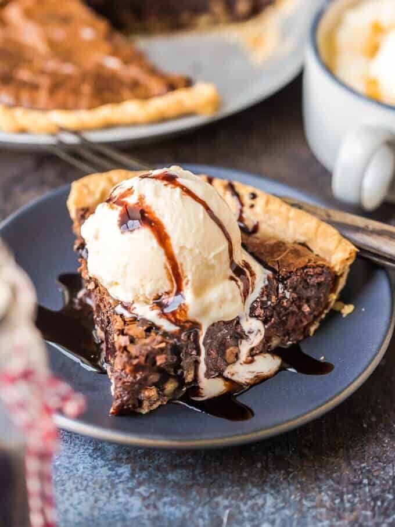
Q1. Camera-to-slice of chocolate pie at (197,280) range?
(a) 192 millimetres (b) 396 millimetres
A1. b

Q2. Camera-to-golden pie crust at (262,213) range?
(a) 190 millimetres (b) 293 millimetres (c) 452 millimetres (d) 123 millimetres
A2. c

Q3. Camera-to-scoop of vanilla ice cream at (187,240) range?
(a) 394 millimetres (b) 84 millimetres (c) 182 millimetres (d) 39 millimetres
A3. a

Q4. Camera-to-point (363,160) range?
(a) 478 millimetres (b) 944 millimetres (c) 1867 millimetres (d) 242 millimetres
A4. a

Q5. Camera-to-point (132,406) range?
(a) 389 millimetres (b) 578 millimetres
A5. a

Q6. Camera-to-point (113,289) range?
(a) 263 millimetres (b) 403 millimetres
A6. b

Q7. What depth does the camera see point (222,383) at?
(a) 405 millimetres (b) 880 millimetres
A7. a

